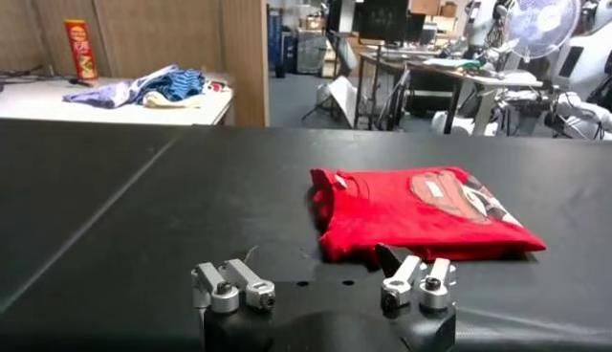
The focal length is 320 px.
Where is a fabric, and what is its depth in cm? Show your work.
Position in the image: (427, 210)
Edge pixels: (317, 216), (507, 213)
Apparent span = √((507 − 317)² + (216 − 213)²) = 190 px
Actual span ≈ 25.9 cm
Depth = focal length × actual span / apparent span = 320 × 25.9 / 190 = 43.6 cm
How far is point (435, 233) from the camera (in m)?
0.373
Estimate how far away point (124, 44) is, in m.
1.326
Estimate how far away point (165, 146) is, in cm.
64.0
